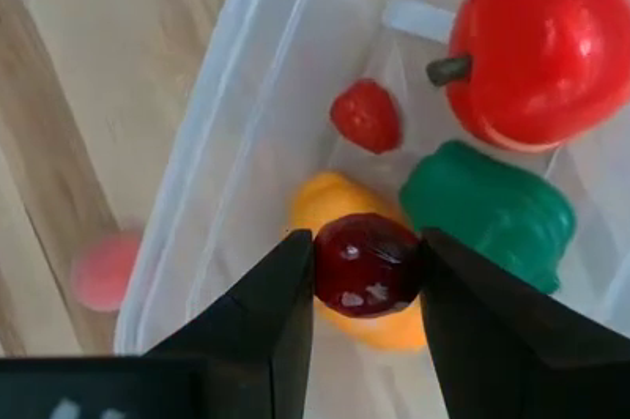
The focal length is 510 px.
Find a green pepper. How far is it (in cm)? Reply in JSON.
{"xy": [489, 207], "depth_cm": 15.4}
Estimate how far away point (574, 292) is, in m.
0.190
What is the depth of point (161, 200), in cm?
22.5
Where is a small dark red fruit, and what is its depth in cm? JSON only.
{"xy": [364, 266], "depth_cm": 9.7}
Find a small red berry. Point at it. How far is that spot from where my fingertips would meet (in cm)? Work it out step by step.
Where the fingertips would meet: pixel (373, 250), depth ≈ 10.9 cm
Small red berry: pixel (364, 115), depth ≈ 18.2 cm
Forward = object depth - fingertip depth = 18.2 - 10.9 = 7.3 cm
Right of the fingertips ≈ 0.4 cm
Down from the fingertips ≈ -3.5 cm
Total distance = √(forward² + right² + down²) = √(7.3² + 0.4² + (-3.5)²) = 8.1 cm
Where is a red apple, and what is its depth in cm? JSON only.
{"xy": [547, 49], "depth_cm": 13.5}
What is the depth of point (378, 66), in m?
0.199
